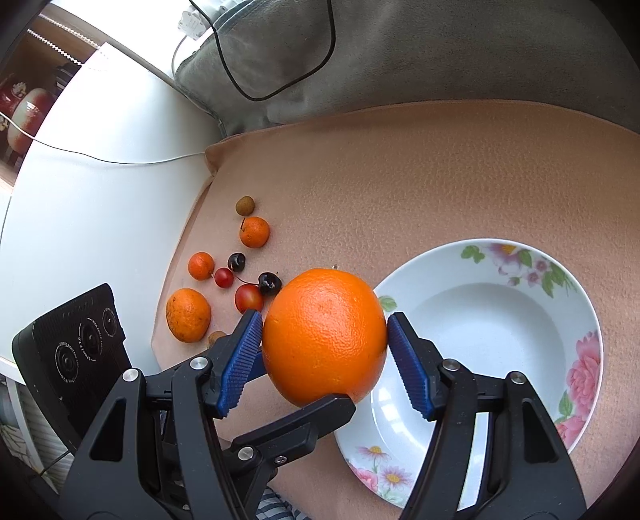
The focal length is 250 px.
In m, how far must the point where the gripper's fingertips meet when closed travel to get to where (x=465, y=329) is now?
0.095

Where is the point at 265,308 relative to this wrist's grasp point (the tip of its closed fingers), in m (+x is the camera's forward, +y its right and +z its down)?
(0.120, -0.061, 0.022)

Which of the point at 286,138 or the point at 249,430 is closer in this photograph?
the point at 249,430

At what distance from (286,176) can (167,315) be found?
248mm

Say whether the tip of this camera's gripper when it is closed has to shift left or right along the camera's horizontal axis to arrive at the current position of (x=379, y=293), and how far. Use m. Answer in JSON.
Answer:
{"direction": "right", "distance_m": 0.037}

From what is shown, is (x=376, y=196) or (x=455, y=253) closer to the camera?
(x=455, y=253)

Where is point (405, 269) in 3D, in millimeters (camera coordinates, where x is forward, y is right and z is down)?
(154, 54, 11)

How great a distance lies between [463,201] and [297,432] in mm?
192

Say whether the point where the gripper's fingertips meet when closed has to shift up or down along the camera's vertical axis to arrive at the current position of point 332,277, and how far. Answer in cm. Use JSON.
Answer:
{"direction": "up", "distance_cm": 2.5}

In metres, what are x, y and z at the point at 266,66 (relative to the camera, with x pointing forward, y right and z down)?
(0.226, -0.066, -0.219)

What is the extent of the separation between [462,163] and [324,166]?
0.504 ft

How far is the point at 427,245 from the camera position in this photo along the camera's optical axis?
0.181 metres

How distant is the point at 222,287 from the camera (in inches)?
11.98

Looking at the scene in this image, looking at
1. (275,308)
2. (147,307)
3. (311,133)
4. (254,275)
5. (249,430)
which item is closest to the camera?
(275,308)

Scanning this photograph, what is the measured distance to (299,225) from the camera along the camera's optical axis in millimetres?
267

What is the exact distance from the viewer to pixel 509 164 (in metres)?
0.153

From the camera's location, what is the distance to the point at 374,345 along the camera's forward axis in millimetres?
101

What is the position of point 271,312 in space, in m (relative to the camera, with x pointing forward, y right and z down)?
(0.116, -0.025, 0.029)

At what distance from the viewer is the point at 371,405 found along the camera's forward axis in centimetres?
13.9

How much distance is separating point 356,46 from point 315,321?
0.227 m

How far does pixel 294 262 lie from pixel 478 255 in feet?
0.568

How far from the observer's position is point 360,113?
25.8cm

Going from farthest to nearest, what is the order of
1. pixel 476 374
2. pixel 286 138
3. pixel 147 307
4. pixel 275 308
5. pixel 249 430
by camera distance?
pixel 147 307, pixel 286 138, pixel 249 430, pixel 275 308, pixel 476 374

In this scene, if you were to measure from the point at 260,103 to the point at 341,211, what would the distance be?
24.4 centimetres

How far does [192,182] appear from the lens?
422mm

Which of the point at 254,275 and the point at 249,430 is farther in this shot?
the point at 254,275

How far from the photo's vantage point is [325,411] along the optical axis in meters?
0.086
